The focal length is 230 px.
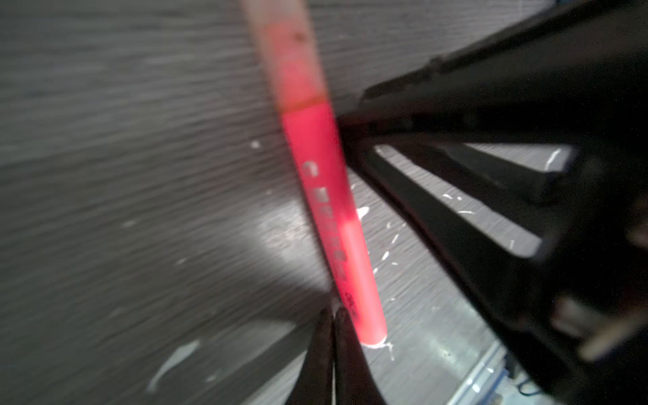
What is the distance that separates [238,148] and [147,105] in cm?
2.2

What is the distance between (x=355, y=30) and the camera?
78 millimetres

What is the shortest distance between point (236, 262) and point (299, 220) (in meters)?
0.02

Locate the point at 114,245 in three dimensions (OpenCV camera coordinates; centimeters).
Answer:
(-5.3, 1.2, 5.5)

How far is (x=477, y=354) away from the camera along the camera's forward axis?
20.8 centimetres

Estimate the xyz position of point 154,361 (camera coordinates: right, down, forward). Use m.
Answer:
(-0.051, 0.045, 0.064)

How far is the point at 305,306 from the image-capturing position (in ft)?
0.29

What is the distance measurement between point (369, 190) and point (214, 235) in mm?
60

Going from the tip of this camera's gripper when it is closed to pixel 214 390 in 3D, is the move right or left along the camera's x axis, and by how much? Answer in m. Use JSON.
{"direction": "left", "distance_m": 0.039}

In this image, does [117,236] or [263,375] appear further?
[263,375]

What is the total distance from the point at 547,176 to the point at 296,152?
7.9 centimetres

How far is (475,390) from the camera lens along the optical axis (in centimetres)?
21.9

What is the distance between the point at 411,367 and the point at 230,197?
0.15 meters

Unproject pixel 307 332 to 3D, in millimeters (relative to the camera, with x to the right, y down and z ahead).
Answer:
(-10, 54, 93)

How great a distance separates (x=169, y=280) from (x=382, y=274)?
0.09 m

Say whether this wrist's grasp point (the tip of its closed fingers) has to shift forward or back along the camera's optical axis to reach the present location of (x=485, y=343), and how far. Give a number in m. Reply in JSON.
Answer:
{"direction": "forward", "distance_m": 0.120}

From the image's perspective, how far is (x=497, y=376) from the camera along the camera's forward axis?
24.5 centimetres

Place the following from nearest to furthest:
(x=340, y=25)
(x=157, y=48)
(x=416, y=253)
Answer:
(x=157, y=48) < (x=340, y=25) < (x=416, y=253)

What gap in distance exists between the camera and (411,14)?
0.09 metres

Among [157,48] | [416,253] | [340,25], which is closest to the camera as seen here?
[157,48]

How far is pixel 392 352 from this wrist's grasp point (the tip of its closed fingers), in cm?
6.2

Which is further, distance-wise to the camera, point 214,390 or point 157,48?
point 214,390

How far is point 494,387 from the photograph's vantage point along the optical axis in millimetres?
245

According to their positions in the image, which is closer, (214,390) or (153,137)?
(153,137)

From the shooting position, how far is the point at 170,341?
0.07 meters

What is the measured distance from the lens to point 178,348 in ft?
0.22

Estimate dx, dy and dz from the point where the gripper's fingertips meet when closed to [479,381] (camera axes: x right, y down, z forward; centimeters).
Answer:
(14.4, 12.1, 12.7)
